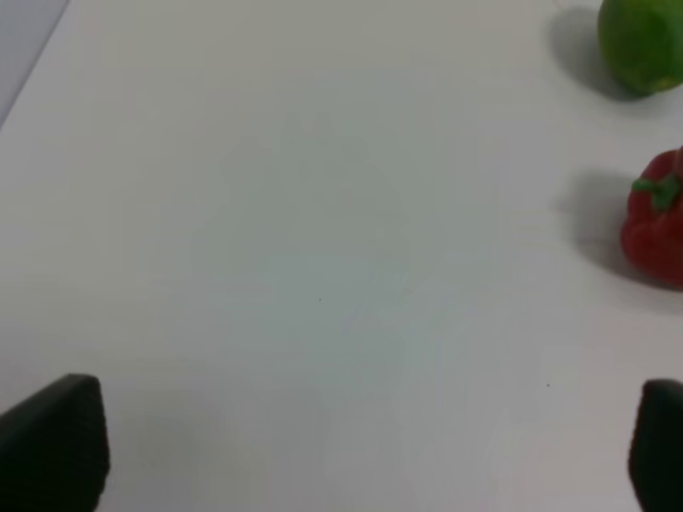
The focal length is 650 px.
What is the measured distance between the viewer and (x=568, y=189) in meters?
0.437

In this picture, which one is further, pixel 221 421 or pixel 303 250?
pixel 303 250

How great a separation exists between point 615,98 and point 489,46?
101mm

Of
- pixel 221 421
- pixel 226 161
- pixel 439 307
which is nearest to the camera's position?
pixel 221 421

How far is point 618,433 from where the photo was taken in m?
0.354

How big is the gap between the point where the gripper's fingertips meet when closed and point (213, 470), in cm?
24.0

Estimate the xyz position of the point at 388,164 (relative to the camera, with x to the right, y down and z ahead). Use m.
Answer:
(0.028, -0.065, 0.443)

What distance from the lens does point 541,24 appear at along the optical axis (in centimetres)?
51.6

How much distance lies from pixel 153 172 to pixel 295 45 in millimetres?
152

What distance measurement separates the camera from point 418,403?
359mm

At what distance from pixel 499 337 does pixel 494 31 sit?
10.27 inches

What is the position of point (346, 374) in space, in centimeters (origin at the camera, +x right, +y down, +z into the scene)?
(-0.1, 6.5, 36.7)

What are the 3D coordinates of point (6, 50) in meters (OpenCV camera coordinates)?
(-0.240, -0.148, 0.460)

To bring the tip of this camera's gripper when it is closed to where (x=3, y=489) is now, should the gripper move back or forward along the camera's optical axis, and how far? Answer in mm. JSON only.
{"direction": "back", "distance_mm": 34}

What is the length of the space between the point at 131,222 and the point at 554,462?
285 mm

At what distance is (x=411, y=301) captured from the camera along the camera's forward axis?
0.392 metres

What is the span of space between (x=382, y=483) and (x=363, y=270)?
0.127 metres

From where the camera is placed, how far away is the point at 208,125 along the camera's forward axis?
452 mm

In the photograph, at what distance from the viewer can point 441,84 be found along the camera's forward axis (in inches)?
18.95

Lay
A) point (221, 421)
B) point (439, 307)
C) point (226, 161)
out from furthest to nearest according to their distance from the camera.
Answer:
point (226, 161) > point (439, 307) > point (221, 421)

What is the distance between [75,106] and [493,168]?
0.293m

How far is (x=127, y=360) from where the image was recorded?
14.40 inches

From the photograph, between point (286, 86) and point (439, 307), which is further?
point (286, 86)

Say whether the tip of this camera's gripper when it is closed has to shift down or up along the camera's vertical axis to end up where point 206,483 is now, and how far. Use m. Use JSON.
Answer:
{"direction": "down", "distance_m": 0.085}

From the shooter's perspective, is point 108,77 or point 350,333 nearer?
point 350,333

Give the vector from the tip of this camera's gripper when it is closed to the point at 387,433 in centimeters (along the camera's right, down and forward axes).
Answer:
(1.8, 6.4, 22.6)

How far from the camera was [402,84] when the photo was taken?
18.89 inches
